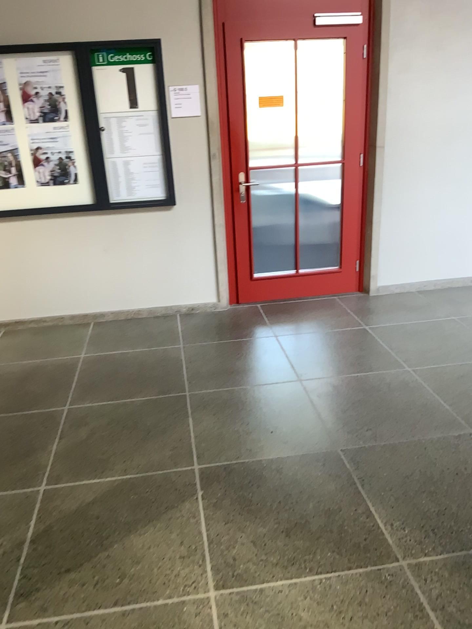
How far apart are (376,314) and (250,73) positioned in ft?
6.64

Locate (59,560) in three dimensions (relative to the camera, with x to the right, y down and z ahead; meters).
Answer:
(-0.66, 0.91, 1.94)

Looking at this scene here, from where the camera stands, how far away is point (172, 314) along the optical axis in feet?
13.9

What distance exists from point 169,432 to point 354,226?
8.28 feet

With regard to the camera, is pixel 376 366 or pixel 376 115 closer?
pixel 376 366

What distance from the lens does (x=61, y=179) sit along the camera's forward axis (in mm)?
3836

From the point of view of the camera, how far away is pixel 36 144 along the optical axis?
3736 mm

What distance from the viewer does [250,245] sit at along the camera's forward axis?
4293mm

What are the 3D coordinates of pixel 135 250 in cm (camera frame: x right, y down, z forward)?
(-79, -48, 411)

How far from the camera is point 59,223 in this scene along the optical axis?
3.94 meters

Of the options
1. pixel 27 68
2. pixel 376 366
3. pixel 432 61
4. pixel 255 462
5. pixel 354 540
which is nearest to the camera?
pixel 354 540

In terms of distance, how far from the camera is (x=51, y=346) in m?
3.78

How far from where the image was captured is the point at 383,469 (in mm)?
2342

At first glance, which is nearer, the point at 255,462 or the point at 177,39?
the point at 255,462

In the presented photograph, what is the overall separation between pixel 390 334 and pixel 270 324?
0.88m

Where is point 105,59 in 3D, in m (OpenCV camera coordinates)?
(-0.89, -1.73, 3.59)

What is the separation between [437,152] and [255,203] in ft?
4.94

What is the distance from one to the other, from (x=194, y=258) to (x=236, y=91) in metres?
1.28

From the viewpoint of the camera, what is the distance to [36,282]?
4.08 meters

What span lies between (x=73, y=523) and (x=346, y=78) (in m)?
3.53

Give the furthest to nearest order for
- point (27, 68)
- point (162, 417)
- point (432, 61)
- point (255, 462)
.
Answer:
point (432, 61) → point (27, 68) → point (162, 417) → point (255, 462)

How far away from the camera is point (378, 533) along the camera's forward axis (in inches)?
78.5

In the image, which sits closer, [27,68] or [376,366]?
[376,366]
